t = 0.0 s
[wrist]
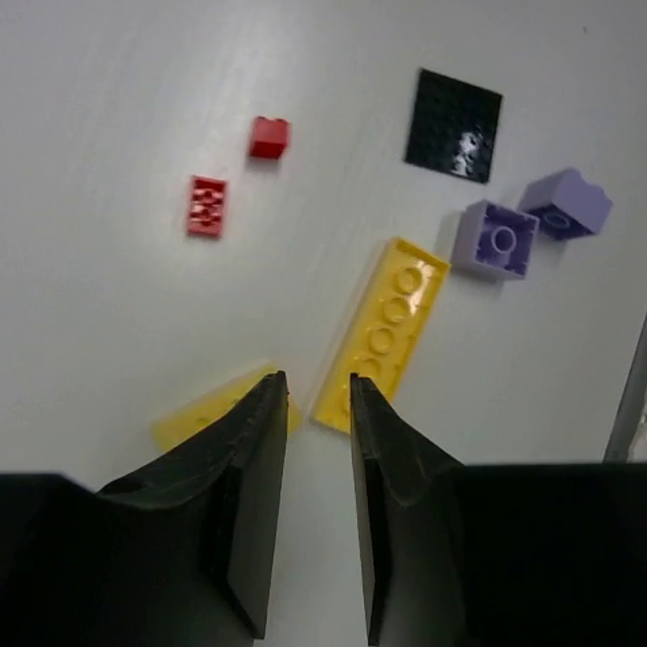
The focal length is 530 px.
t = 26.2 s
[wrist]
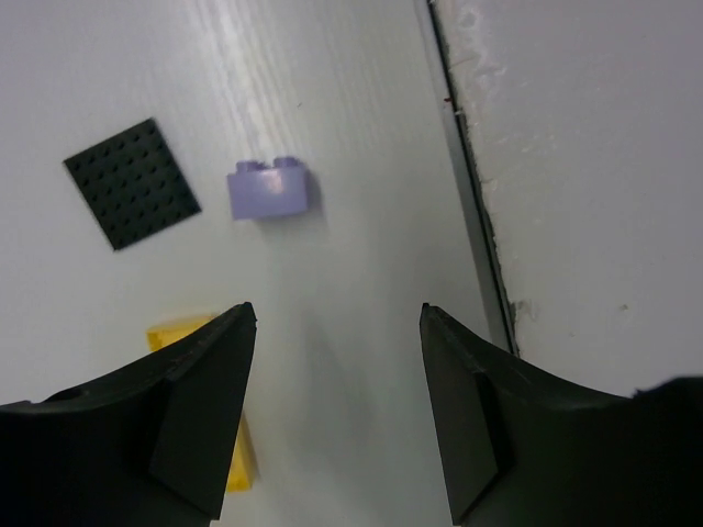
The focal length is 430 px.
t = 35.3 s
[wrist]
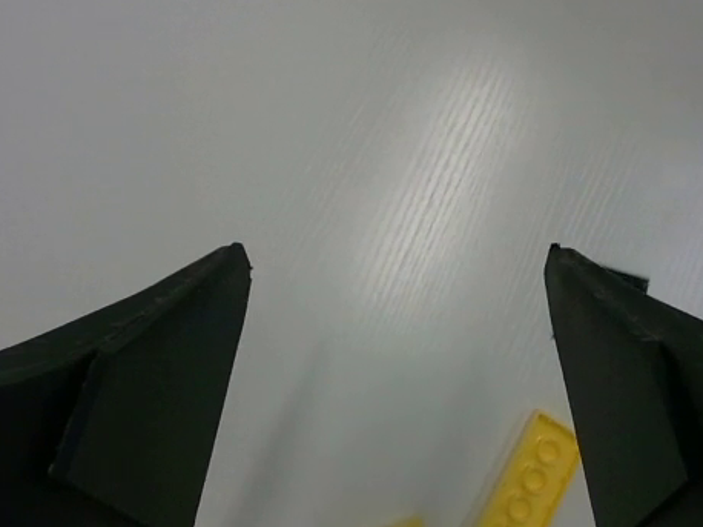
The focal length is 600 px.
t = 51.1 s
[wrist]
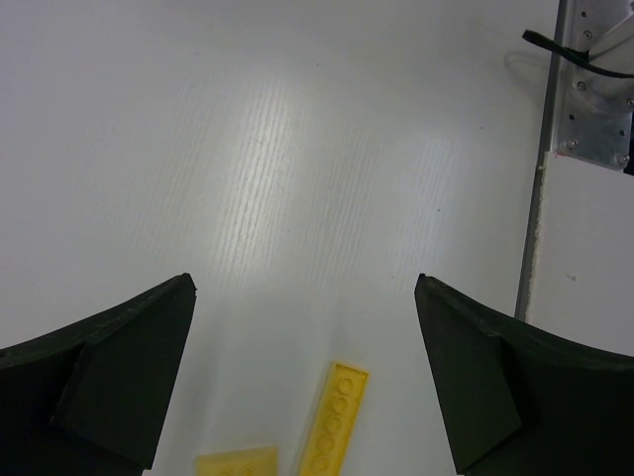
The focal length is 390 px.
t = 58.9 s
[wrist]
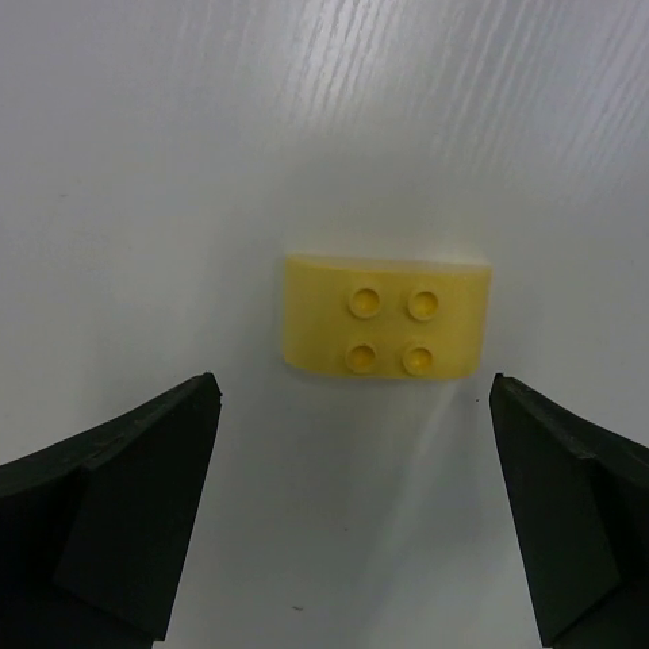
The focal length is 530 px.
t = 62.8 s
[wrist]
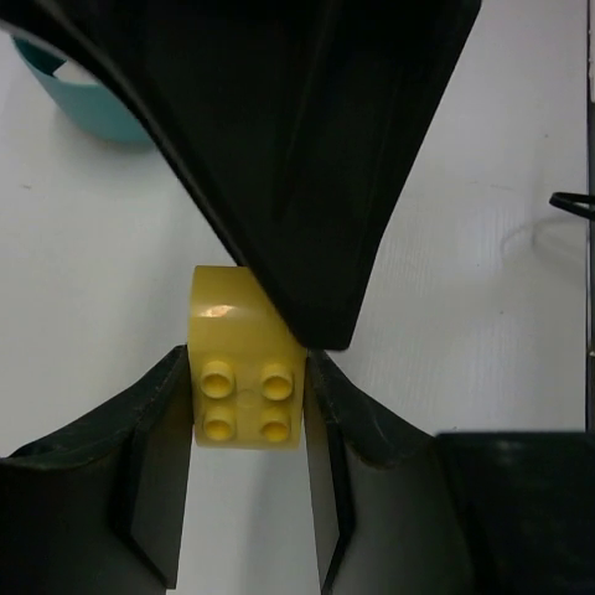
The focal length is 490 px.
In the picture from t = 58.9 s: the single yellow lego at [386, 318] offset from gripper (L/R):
right by 0.9 centimeters
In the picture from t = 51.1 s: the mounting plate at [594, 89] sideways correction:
right by 28.7 centimeters
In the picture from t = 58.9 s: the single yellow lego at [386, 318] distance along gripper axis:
1.5 centimeters
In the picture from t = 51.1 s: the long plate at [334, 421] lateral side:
right
